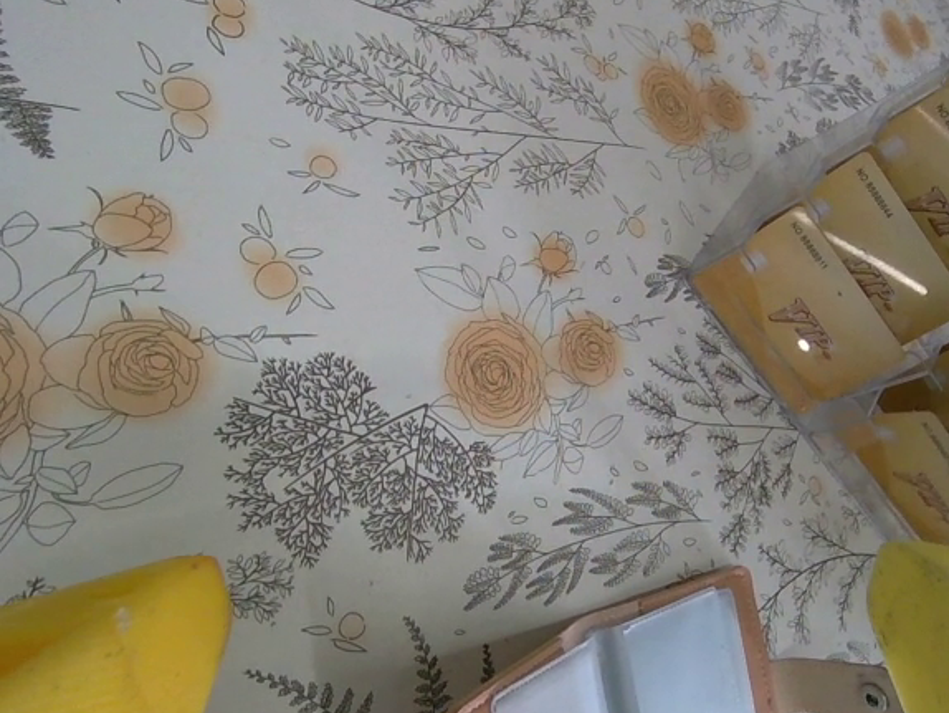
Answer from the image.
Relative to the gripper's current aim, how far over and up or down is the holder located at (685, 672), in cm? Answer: right 5.1, then down 13.2
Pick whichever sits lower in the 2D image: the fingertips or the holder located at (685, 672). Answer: the holder located at (685, 672)
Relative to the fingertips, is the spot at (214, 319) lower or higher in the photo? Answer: higher
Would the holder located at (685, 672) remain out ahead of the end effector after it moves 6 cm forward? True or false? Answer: true
